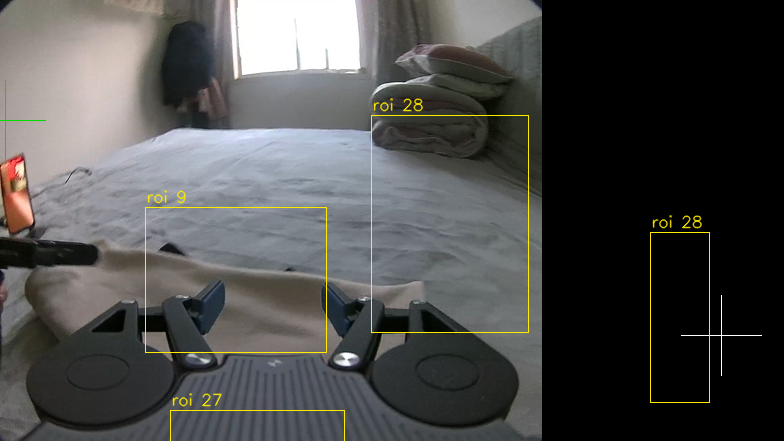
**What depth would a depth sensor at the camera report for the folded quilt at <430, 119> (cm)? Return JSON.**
{"result_cm": 75.7}

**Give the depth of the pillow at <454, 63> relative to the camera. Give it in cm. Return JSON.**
{"result_cm": 60.5}

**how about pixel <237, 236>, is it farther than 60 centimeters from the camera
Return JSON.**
{"result": false}

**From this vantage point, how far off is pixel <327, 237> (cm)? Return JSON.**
{"result_cm": 32.1}

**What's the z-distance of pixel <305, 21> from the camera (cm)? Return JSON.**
{"result_cm": 197.8}

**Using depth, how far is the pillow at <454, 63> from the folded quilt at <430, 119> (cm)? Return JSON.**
{"result_cm": 26.5}

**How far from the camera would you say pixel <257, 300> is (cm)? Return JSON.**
{"result_cm": 20.3}

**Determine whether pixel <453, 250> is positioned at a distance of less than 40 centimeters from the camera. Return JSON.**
{"result": true}

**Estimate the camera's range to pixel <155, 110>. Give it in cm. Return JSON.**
{"result_cm": 218.0}

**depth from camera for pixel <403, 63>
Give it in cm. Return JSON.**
{"result_cm": 102.8}

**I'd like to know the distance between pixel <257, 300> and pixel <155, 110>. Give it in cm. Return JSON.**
{"result_cm": 261.5}

